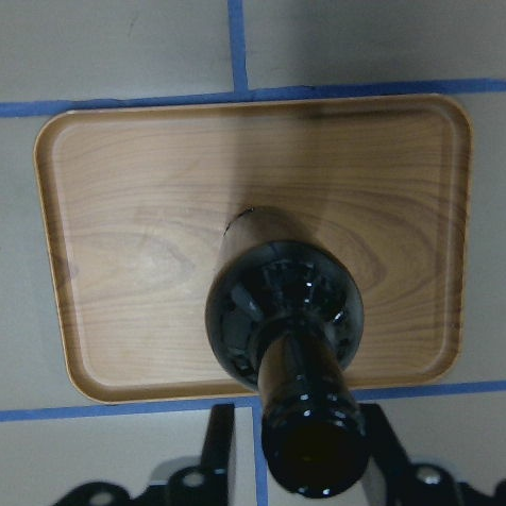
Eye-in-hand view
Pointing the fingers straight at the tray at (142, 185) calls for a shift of 9.4cm to the left and 8.8cm up.
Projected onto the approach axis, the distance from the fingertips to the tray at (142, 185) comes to 20.5cm.
